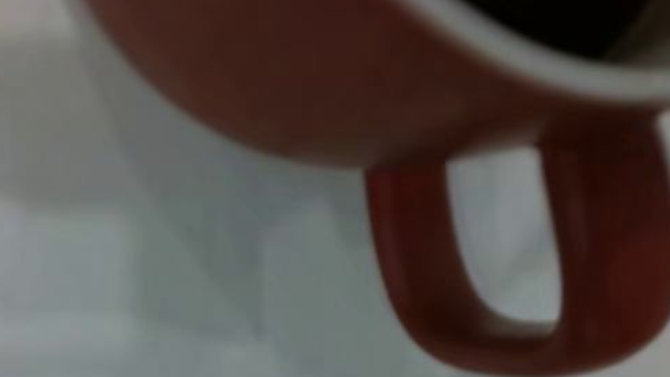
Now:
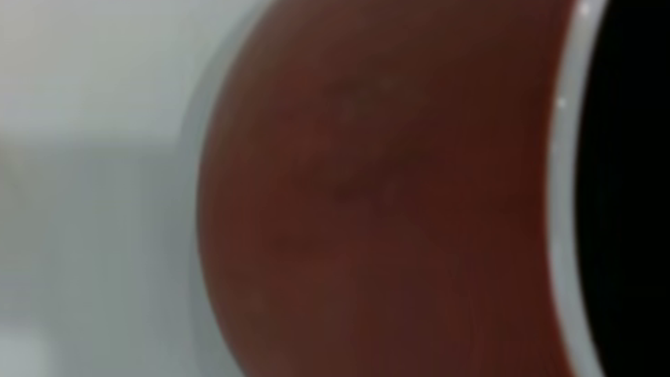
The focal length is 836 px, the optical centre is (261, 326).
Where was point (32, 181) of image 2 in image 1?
out of view
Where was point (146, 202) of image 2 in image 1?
out of view
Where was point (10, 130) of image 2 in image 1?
out of view
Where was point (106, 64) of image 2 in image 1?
out of view
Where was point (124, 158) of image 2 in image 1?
out of view
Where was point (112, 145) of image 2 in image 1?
out of view
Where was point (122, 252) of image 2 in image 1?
out of view
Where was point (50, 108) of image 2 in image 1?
out of view
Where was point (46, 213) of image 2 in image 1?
out of view
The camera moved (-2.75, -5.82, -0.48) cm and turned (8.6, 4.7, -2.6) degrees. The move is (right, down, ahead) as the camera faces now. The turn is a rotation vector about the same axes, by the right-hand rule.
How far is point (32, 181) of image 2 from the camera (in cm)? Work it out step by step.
Match in image 1: out of view, so can't triangulate
Depth ≈ 14.1 cm
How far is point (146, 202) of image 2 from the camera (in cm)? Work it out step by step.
Match in image 1: out of view, so can't triangulate
Depth ≈ 14.8 cm
